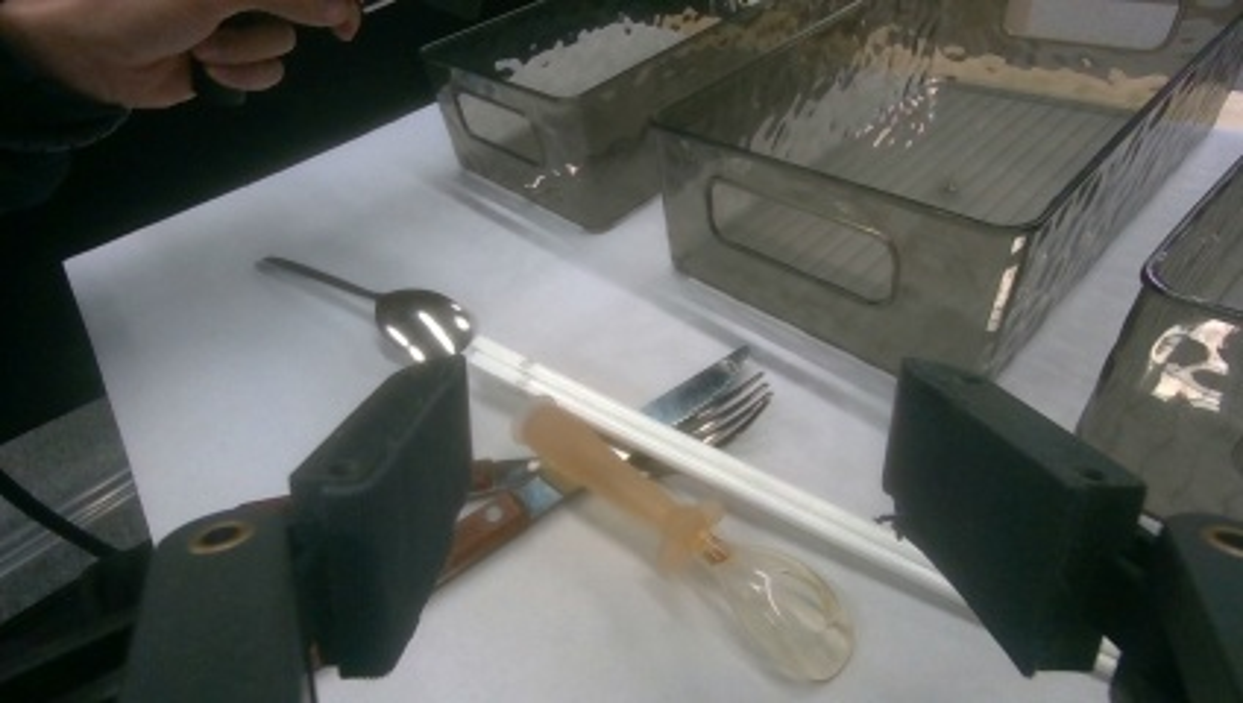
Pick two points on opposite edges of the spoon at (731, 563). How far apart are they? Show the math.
Actual span ≈ 12.6 cm
Opposite edges: (548, 401), (844, 664)
Span in the image = √((844 − 548)² + (664 − 401)²) = 396 px
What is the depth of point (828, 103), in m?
0.35
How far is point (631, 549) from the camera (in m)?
0.21
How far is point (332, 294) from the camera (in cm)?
34.8
